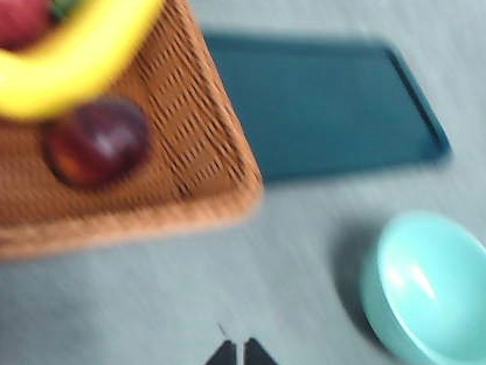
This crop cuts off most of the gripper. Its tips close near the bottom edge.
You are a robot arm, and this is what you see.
With respect to the fingers, the banana near (58, 52) is located on the left.
The approach depth from the fingertips to the basket near (210, 145) is about 0.26 m.
I need to move sideways to line up with the basket near (210, 145), and the move is 0.02 m to the left.
Only counting the approach direction, the banana near (58, 52) is forward of the fingertip plane by 0.26 m.
